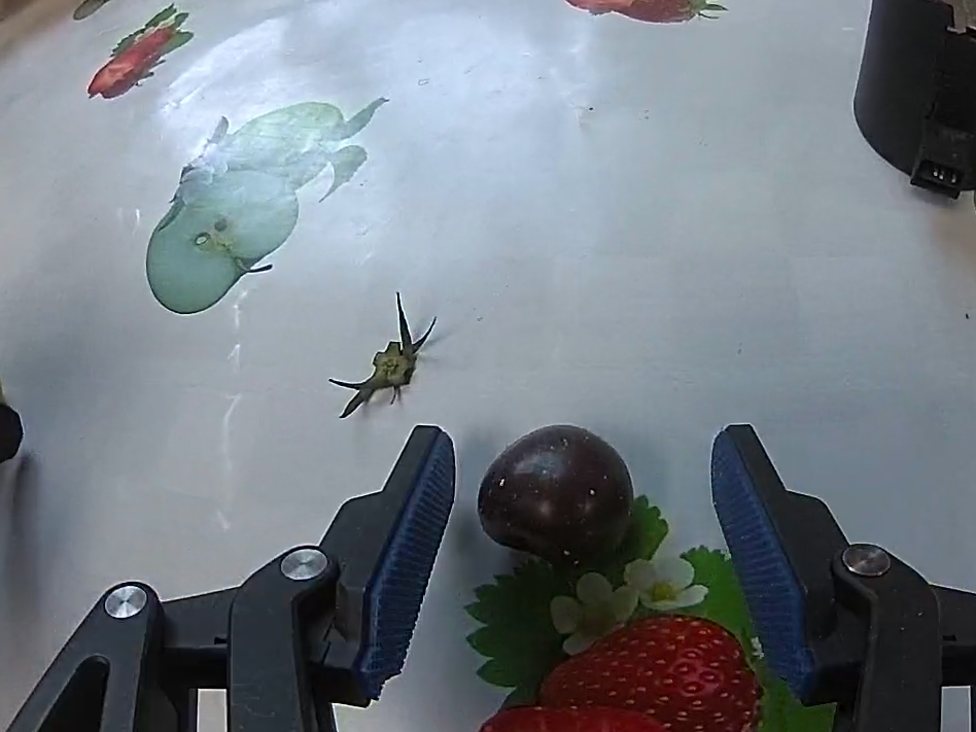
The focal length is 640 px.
Plotting raw top-origin pixel (x, y) centers on a standard y-up chart, which point sits nearer the chart's top, the black motor or the dark purple plum? Answer in JSON.
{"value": "the dark purple plum"}
If you average the pixel positions of the dark purple plum and the green fruit calyx, is the result to the left or right of the green fruit calyx? Answer in JSON.
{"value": "right"}
Keeping the green fruit calyx visible while masking the black motor, from which side of the image should a card slide in: right or left? Answer in JSON.
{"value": "right"}
To slide the dark purple plum toward the black motor, which way do I push it, left or right, from the camera's view? Answer in JSON.
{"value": "right"}
